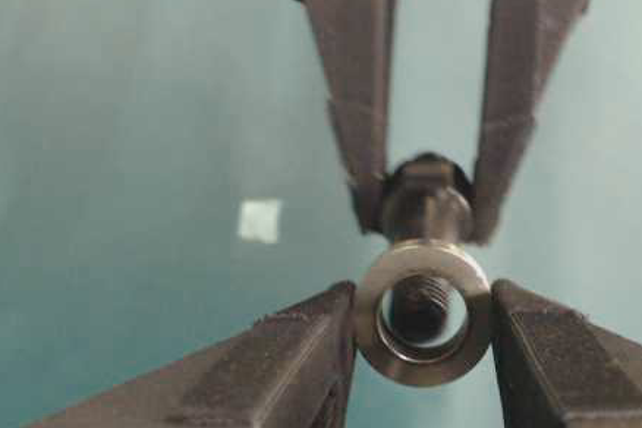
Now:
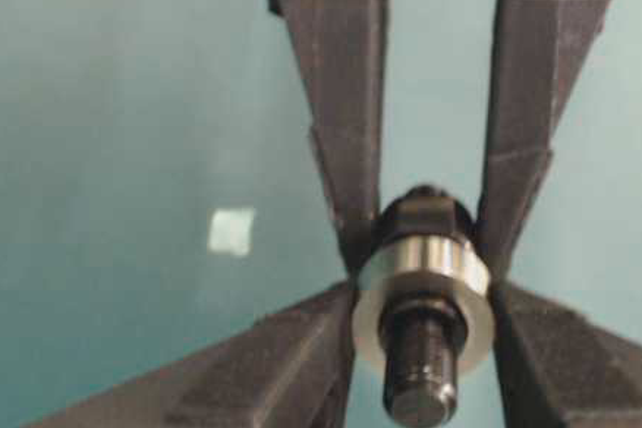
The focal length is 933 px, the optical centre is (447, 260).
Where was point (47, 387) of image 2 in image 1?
[91, 364]
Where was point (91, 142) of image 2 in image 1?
[125, 136]
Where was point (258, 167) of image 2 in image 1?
[282, 158]
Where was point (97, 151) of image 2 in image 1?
[131, 144]
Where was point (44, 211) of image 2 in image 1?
[83, 201]
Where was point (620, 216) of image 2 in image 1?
[627, 202]
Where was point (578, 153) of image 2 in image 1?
[586, 142]
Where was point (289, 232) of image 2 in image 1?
[312, 219]
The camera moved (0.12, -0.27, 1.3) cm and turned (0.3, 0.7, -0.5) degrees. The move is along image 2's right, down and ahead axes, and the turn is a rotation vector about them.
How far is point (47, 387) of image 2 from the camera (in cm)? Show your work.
Same point in image 1: (91, 364)
Lens distortion: small
Corrected for the turn = (91, 364) rotated by (-0.3, -0.7, 0.5) degrees = (77, 366)
Disparity in x = 77 - 47 = 30 px
Pixels from centre = 77 - 447 = -370 px
Depth = (focal length * move right - pixels from centre * move ahead) / disparity = (933 * 0.12 - (-370) * 1.3) / 30 = (111.96 - (-481)) / 30 = 592.96 / 30 = 19.8 cm
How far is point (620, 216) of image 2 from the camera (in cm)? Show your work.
Same point in image 1: (627, 202)
Lens distortion: small
Corrected for the turn = (627, 202) rotated by (-0.3, -0.7, 0.5) degrees = (616, 209)
Disparity in y = 209 - 216 = -7 px, too small to triangulate
Depth by eye ≈ 26.1 cm
